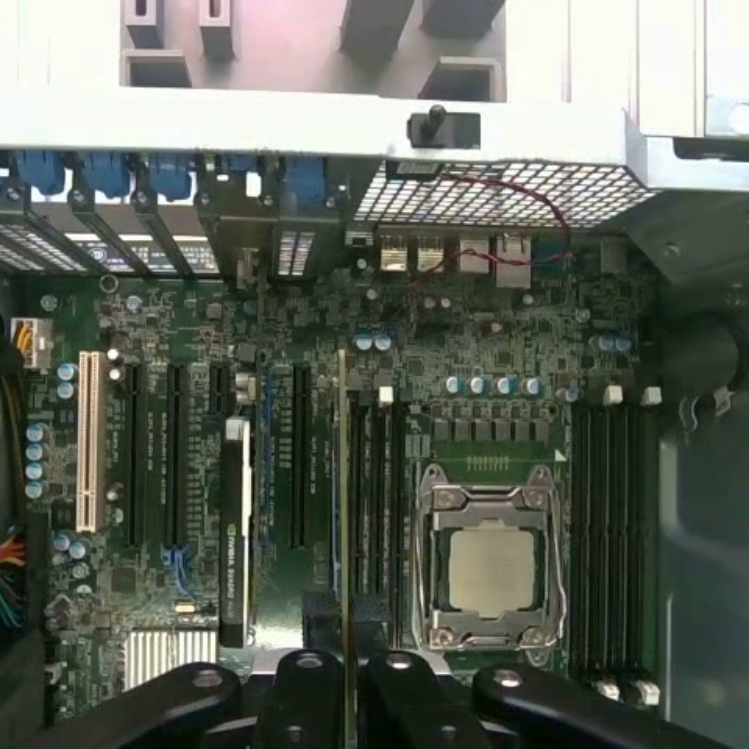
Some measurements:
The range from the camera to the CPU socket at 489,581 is 31 centimeters.
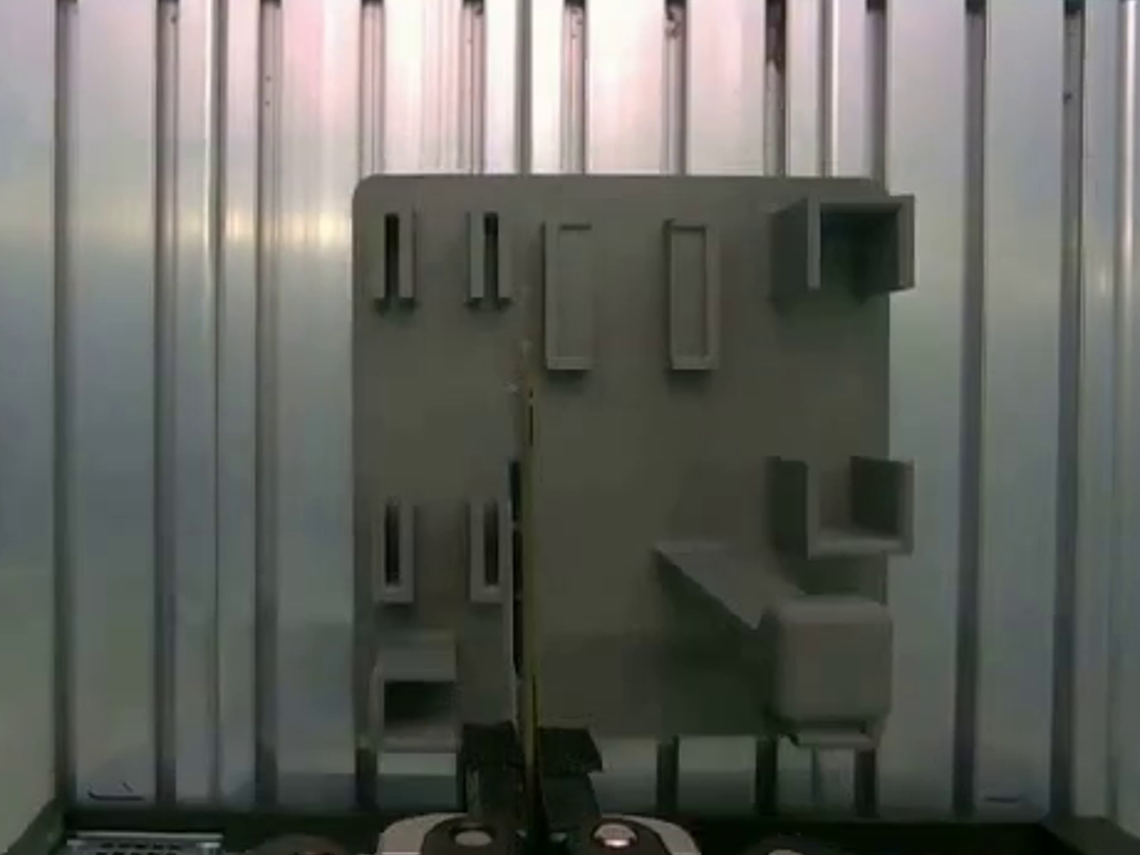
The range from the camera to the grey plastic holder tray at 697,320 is 37 centimeters.
